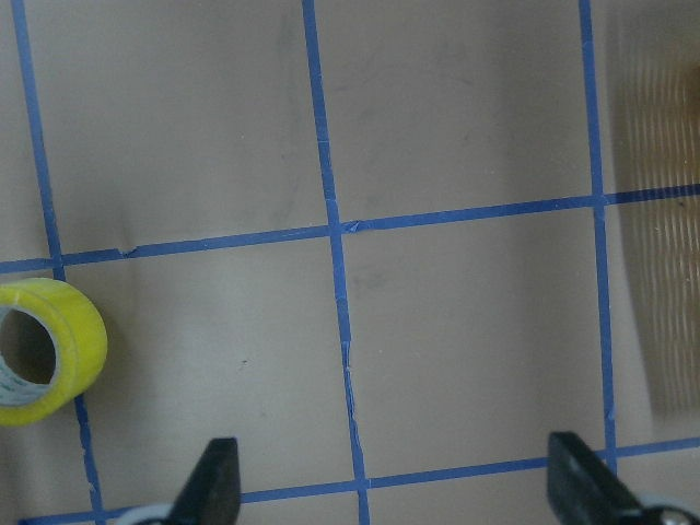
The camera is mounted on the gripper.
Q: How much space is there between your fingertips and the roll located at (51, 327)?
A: Approx. 34.1 cm
